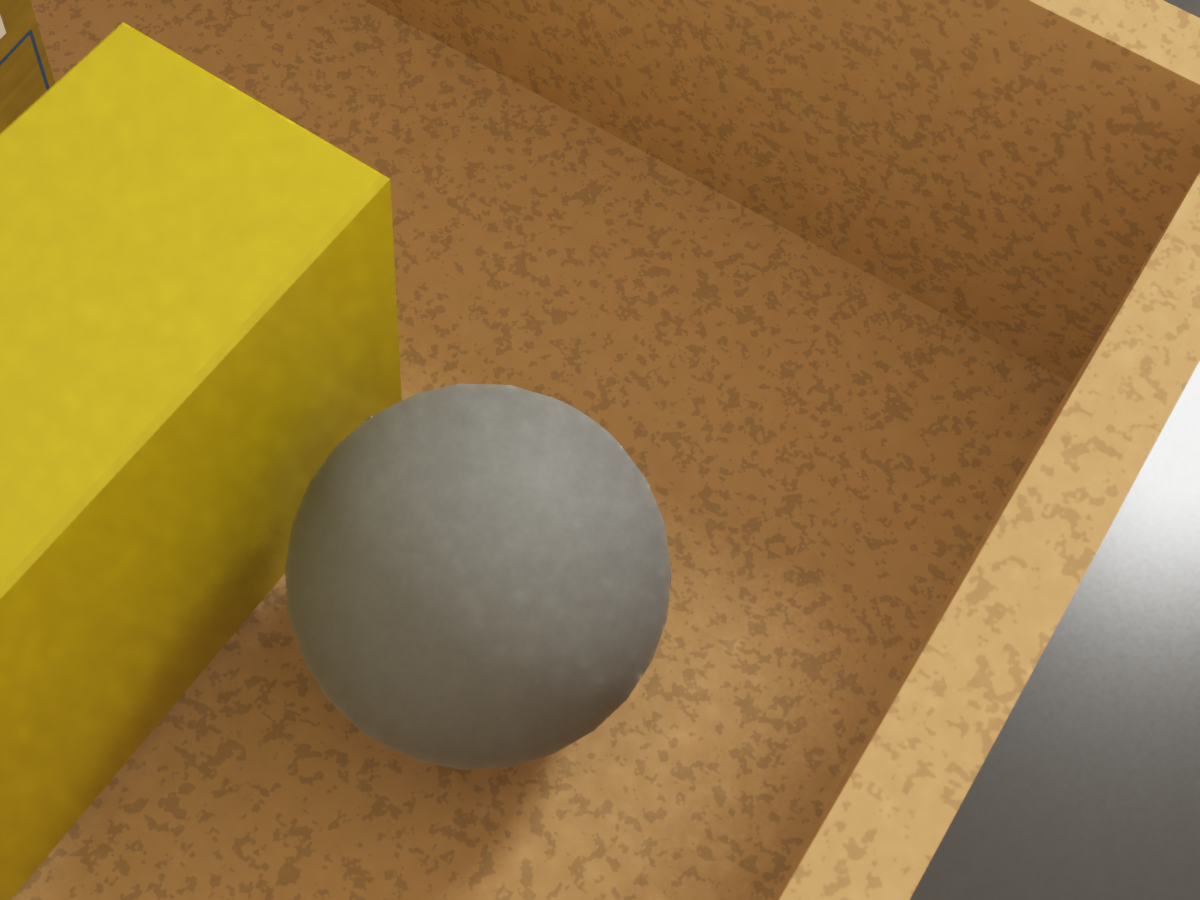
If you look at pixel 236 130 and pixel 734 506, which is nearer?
pixel 236 130

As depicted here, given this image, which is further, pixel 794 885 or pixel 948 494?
pixel 948 494

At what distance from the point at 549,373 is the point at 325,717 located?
6.9 cm

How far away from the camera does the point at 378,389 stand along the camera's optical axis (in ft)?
0.850

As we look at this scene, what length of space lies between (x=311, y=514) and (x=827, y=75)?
0.108 m

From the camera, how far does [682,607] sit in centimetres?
26.9

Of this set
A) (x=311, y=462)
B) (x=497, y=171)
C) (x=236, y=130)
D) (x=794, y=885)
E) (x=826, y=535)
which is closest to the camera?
(x=794, y=885)

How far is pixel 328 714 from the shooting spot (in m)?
0.256

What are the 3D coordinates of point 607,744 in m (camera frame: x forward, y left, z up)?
(0.257, -0.001, -0.044)

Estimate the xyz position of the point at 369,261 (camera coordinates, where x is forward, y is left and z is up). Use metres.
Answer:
(0.230, 0.031, 0.025)

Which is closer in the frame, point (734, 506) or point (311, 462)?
point (311, 462)

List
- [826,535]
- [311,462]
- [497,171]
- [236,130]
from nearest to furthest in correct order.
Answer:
[236,130]
[311,462]
[826,535]
[497,171]

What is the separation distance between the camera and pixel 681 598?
270 millimetres

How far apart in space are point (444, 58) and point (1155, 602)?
0.157 m

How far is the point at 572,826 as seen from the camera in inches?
9.88

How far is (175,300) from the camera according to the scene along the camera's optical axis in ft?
0.689

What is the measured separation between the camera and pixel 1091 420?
206mm

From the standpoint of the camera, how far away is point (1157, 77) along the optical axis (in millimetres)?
235

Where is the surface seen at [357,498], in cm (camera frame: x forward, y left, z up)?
(22.1, 3.1, -0.6)

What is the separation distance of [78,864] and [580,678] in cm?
7.9

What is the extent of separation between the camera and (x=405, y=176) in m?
0.305

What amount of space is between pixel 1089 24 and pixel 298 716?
0.487 feet

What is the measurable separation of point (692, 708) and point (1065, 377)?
89 millimetres
